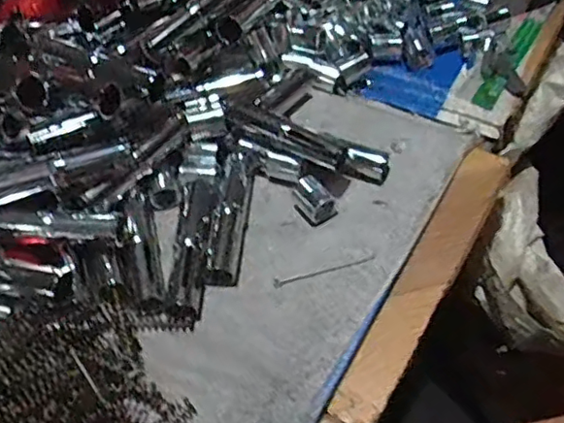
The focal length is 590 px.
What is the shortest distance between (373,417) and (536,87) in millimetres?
418

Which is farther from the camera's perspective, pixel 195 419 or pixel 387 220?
pixel 387 220

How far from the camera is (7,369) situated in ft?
1.44

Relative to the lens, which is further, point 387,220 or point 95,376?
point 387,220

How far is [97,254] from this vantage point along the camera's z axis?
0.50 m

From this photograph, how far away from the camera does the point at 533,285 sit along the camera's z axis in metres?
0.60

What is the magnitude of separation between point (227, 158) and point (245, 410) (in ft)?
0.76

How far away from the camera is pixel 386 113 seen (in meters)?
0.63

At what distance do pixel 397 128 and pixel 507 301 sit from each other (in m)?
0.20

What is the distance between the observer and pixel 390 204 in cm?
54.2

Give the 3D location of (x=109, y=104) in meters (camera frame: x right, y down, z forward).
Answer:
(-0.153, -0.095, 0.527)

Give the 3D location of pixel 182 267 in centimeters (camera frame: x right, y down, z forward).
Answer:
(-8.2, 4.6, 48.6)

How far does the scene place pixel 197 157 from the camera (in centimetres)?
55.3

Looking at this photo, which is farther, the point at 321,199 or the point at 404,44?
the point at 404,44

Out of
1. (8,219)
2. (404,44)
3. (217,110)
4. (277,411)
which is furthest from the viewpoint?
(404,44)

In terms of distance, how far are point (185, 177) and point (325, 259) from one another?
149 mm

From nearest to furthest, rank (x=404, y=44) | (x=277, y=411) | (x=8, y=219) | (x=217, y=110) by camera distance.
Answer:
(x=277, y=411) → (x=8, y=219) → (x=217, y=110) → (x=404, y=44)

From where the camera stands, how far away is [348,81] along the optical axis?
2.107 ft

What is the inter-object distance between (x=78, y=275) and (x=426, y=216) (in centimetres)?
30.1

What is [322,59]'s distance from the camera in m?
0.64

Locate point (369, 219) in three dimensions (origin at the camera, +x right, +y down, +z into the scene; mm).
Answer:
(79, 7, 534)

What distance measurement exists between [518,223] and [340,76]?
24.2 cm

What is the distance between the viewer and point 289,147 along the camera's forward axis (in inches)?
21.32
